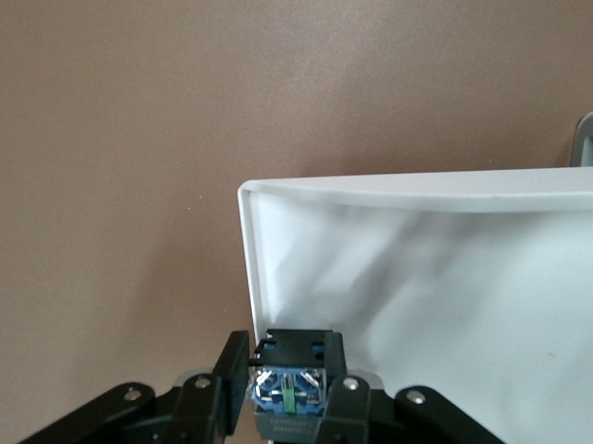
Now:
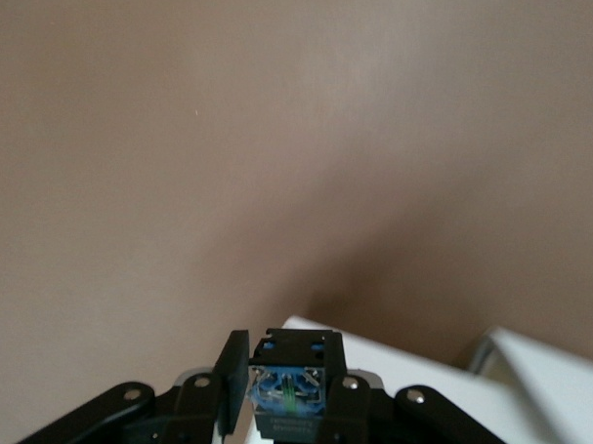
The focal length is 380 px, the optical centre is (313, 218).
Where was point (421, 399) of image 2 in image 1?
on the gripper
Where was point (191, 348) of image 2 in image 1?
[171, 317]
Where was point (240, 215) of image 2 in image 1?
[150, 99]
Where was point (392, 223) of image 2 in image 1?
[367, 12]
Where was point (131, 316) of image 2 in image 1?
[81, 303]
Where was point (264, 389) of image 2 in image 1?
moved
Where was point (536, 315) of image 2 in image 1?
out of view
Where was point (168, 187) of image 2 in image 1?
[43, 103]
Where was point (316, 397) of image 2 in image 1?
moved
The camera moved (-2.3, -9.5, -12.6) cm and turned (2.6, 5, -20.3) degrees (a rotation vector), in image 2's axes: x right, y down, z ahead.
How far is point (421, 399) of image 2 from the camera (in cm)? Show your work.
Match in image 1: it moves with the camera, so can't triangulate
Depth by eye ≈ 10.6 cm
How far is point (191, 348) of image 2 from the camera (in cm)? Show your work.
Match in image 1: (171, 317)
Lens distortion: small
Without the rotation = (171, 317) rotated by (-2.6, -5, 20.3) degrees = (100, 275)
Parallax in x = 100 − 191 = -91 px
Pixels from centre = 100 − 313 = -213 px
Depth = (focal length × move right − pixels from centre × move ahead) ÷ parallax = (380 × (-2.3) − (-213) × (-12.6)) ÷ (-91) = (-874 − 2683.8) ÷ (-91) = -3557.8 ÷ (-91) = 39.1 cm
